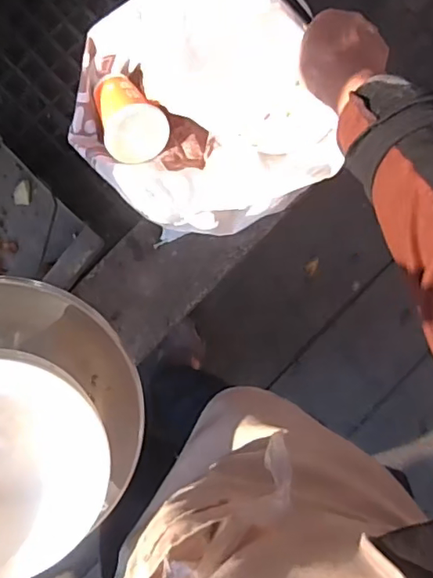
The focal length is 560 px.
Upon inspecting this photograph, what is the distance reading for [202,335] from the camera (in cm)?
126.8

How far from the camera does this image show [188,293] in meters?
1.109

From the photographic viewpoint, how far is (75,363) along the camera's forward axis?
1.269ft

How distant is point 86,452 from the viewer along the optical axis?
1.083 feet

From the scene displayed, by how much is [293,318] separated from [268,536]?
78.7 cm

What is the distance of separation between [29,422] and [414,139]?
0.326m

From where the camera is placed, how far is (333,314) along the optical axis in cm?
135.0

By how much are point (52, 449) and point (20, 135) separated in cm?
83.9

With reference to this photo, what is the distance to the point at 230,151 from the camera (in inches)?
27.13

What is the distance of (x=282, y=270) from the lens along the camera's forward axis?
1.233 meters

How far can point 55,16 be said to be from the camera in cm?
102.2

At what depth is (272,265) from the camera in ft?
4.006

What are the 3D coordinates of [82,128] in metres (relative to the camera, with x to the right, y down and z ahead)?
(-0.183, -0.213, 0.737)

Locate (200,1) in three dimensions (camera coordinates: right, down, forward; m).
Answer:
(-0.022, -0.317, 0.623)

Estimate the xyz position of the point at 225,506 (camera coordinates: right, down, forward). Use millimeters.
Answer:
(6, 216, 551)

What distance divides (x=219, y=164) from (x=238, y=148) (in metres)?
0.030
